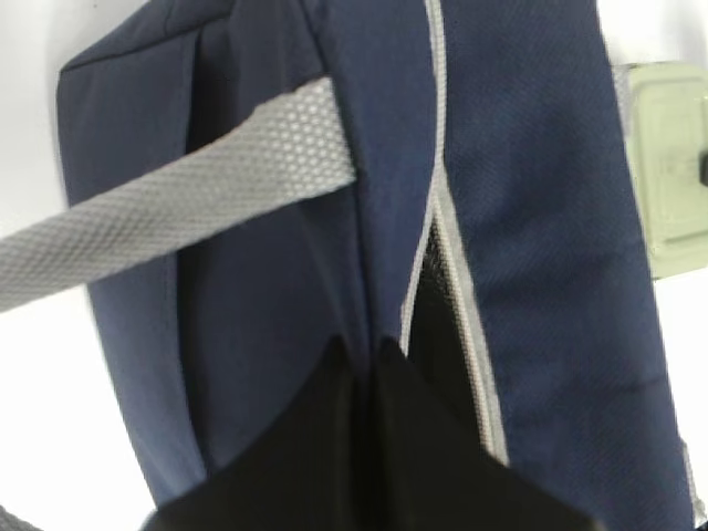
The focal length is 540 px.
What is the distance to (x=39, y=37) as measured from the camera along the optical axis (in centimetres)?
26.9

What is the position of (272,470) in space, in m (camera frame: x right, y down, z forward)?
(-0.010, 0.027, 0.067)

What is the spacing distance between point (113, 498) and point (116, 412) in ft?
0.14

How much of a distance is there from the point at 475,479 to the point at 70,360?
0.858 feet

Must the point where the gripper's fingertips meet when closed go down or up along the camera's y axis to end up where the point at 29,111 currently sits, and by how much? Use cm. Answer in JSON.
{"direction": "up", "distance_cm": 9.8}

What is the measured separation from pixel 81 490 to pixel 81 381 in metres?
0.06

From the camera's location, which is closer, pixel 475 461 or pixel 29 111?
pixel 475 461

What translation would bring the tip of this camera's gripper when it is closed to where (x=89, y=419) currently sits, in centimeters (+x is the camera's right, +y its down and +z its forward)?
(-13.6, 5.6, 15.7)

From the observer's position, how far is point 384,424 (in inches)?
3.31

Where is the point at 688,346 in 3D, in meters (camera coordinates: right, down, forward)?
(0.276, 0.082, 0.453)

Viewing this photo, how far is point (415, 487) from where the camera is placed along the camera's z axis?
6.4cm

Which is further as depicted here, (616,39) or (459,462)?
(616,39)

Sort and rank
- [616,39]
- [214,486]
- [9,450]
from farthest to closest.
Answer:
[616,39] → [9,450] → [214,486]

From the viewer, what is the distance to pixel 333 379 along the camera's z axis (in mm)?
95

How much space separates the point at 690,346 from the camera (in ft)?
1.49

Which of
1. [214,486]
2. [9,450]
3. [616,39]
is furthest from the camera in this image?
[616,39]

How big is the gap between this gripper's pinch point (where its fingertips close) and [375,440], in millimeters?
26

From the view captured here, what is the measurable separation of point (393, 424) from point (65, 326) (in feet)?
0.80

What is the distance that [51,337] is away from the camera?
271mm

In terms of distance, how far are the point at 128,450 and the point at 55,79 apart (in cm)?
19.2

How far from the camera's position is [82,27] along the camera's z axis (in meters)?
0.28

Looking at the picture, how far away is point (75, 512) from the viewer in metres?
0.27

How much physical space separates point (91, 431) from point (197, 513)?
0.26 meters

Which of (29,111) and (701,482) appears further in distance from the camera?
(701,482)

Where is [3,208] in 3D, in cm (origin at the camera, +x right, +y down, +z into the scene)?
(-16.7, -1.9, 26.2)

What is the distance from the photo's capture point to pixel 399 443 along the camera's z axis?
0.251 ft

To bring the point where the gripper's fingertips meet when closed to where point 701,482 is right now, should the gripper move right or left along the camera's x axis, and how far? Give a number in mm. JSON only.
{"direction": "right", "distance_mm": 289}
